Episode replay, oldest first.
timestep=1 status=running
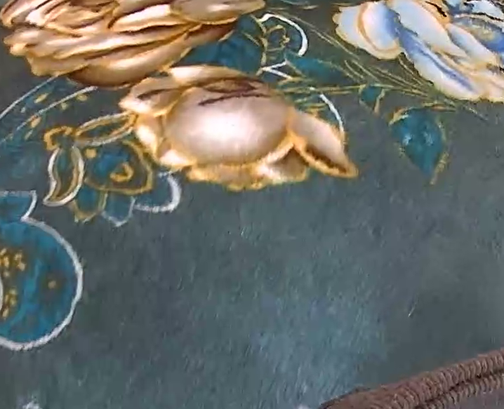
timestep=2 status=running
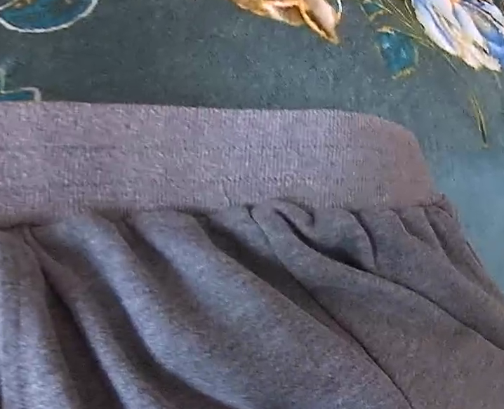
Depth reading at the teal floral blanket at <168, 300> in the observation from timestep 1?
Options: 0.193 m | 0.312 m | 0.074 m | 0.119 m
0.193 m

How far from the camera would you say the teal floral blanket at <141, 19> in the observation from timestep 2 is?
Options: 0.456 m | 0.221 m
0.221 m

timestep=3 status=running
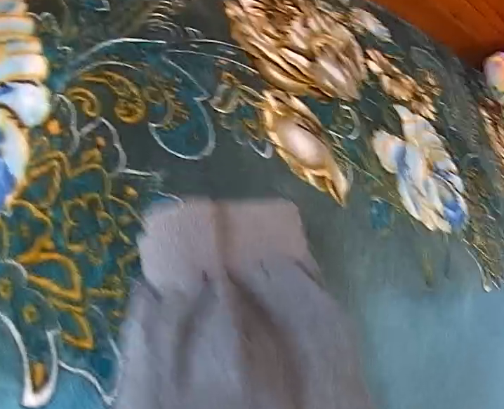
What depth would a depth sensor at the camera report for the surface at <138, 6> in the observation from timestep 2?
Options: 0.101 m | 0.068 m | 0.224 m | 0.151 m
0.224 m

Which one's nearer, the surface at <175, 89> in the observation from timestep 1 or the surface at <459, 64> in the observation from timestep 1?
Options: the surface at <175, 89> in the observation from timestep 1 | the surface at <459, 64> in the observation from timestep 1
the surface at <175, 89> in the observation from timestep 1

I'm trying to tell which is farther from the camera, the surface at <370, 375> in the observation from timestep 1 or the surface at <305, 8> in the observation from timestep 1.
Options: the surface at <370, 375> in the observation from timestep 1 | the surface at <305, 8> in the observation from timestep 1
the surface at <305, 8> in the observation from timestep 1

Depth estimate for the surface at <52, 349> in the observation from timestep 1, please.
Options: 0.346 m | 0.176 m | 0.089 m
0.176 m

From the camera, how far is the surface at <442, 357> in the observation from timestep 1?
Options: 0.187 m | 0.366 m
0.187 m

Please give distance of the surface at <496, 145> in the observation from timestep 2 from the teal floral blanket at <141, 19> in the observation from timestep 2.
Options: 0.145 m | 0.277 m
0.277 m

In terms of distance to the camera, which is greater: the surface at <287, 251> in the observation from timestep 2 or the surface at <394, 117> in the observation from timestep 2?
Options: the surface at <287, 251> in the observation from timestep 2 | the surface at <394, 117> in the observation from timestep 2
the surface at <394, 117> in the observation from timestep 2

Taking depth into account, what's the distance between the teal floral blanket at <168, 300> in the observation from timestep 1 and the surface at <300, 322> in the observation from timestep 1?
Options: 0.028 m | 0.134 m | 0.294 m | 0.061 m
0.061 m

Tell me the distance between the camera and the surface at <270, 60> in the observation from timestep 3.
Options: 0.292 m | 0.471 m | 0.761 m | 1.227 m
0.471 m

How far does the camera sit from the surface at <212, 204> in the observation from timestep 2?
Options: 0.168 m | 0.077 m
0.168 m

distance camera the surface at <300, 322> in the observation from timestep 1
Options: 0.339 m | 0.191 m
0.191 m

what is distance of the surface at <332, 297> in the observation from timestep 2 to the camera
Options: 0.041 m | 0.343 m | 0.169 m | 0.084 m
0.169 m

